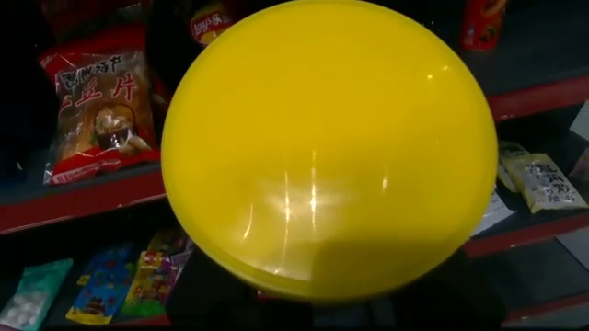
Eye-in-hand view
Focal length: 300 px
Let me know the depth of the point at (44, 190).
0.456 metres

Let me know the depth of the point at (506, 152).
0.863 metres

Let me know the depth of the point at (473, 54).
0.553 metres

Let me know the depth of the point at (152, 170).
0.435 metres

